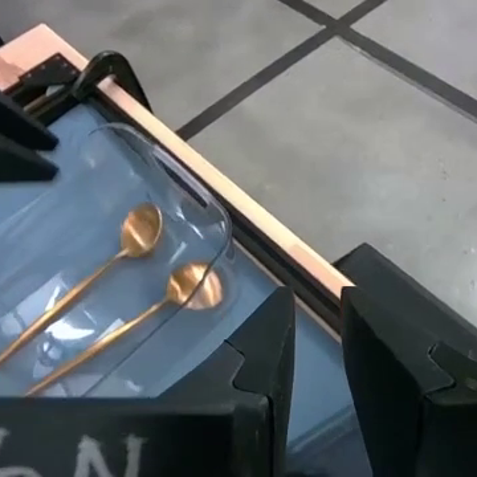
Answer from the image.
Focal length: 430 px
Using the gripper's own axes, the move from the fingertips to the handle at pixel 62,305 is 8.4 inches left, 5.6 inches down and 9.7 inches forward.
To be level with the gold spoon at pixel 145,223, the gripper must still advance 11.5 inches.
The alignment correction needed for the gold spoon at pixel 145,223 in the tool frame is 5.7 inches left and 3.1 inches down.
